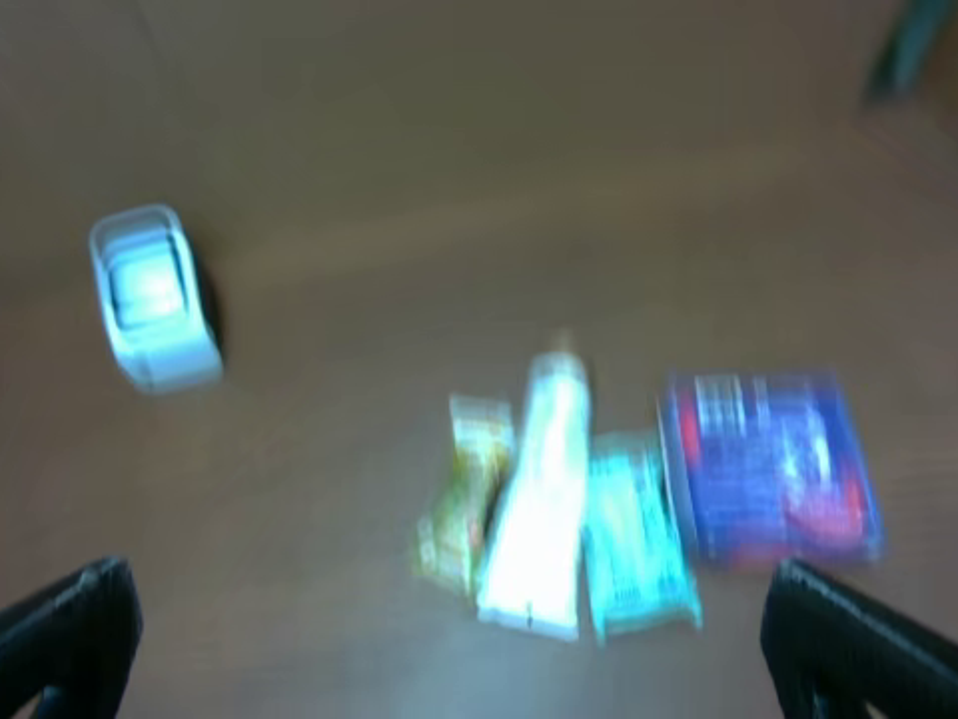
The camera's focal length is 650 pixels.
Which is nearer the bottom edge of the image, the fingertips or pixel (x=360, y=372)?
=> The fingertips
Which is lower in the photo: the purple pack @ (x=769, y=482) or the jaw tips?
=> The jaw tips
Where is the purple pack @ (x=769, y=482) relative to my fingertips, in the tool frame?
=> Right 22.6 cm, then down 20.0 cm, then forward 30.8 cm
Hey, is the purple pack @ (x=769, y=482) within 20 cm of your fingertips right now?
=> No
